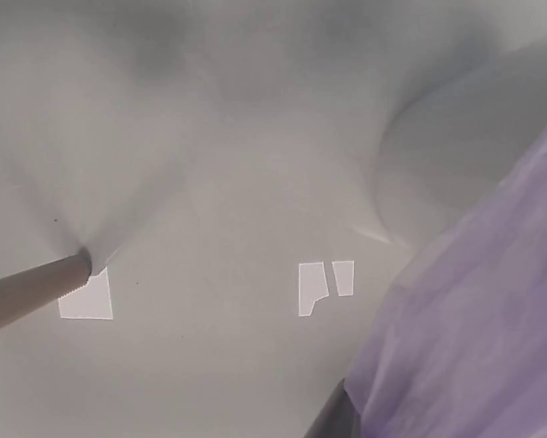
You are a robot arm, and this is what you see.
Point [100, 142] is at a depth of 29.6 centimetres.
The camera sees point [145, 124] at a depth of 29.6 centimetres.
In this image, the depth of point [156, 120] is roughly 29.6 centimetres.
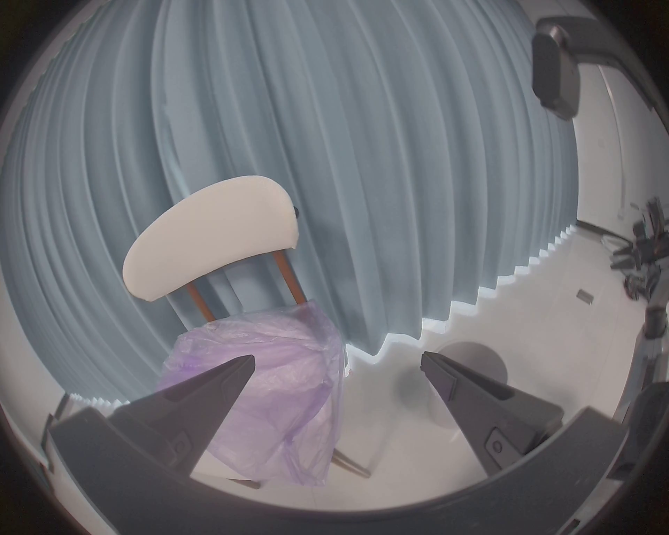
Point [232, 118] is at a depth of 35.0 centimetres.
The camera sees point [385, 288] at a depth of 67.2 centimetres.
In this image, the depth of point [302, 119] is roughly 38.1 centimetres.
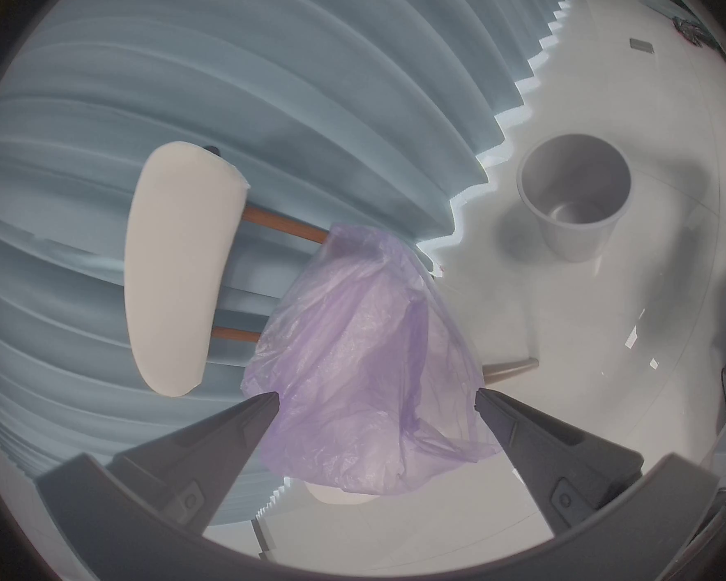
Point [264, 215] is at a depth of 35.1 centimetres.
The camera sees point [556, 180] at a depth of 33.5 centimetres.
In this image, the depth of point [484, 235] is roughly 61.0 centimetres.
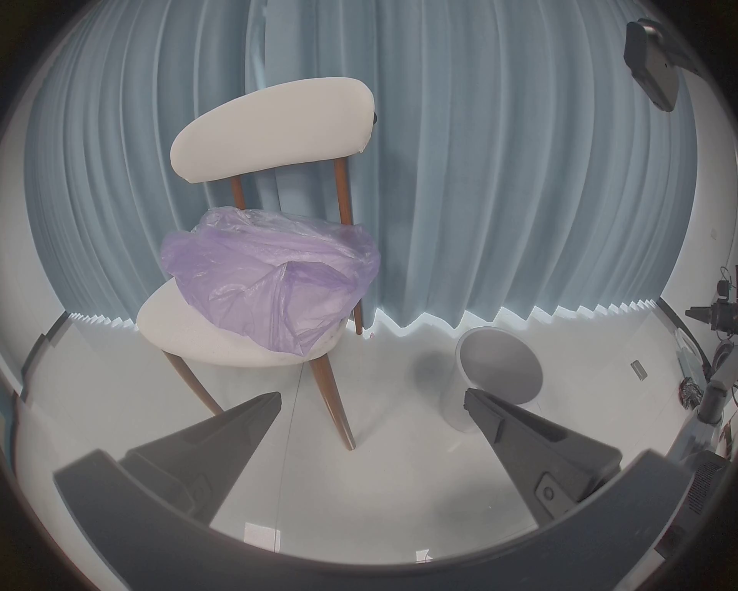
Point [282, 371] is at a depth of 65.4 centimetres.
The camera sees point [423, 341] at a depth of 76.5 centimetres.
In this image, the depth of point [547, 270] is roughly 60.8 centimetres.
